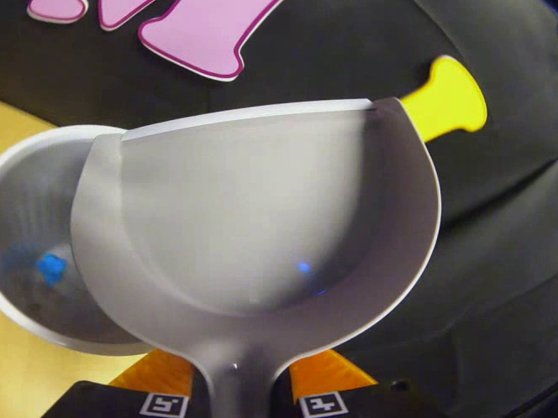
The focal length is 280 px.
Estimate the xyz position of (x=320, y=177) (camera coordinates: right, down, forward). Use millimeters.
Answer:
(25, -21, 158)

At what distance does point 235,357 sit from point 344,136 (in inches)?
6.00

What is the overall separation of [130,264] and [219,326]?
0.066 m

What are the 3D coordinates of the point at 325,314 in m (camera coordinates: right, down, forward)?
(0.025, 0.060, 0.125)

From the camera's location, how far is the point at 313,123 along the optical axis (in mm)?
160

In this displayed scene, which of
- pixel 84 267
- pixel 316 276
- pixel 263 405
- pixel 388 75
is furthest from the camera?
pixel 388 75

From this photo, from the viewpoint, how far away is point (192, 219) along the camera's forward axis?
6.08 inches

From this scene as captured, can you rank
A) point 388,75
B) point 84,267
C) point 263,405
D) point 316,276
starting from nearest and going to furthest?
point 263,405, point 84,267, point 316,276, point 388,75

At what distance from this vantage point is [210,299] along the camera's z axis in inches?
5.63

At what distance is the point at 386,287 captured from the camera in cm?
11.9

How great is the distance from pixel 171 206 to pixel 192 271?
48mm

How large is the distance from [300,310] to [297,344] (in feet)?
0.099

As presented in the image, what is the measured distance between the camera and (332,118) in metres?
0.160

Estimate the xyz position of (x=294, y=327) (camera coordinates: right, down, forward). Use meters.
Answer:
(0.010, 0.066, 0.121)

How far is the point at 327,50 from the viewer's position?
298 mm

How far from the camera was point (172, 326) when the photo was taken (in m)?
0.114

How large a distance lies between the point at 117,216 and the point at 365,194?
156mm

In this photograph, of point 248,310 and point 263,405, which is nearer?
point 263,405

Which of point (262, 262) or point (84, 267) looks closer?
point (84, 267)

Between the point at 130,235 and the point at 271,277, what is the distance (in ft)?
0.304

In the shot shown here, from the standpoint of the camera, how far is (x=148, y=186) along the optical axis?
0.516 feet

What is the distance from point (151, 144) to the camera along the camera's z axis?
16.0 centimetres

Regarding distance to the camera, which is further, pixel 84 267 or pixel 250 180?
pixel 250 180
